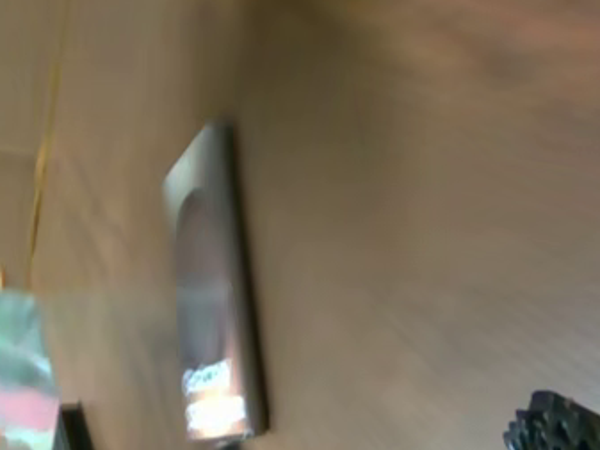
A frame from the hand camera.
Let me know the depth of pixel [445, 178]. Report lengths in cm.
Approximately 18.0 cm.

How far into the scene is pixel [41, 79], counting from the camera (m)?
Roughly 0.742 m.

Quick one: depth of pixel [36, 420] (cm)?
Somewhere near 96.0 cm.

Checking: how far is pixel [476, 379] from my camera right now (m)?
It's 0.166 m away.

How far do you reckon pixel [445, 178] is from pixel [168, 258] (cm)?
About 22.4 cm.

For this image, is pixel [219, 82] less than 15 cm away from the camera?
no

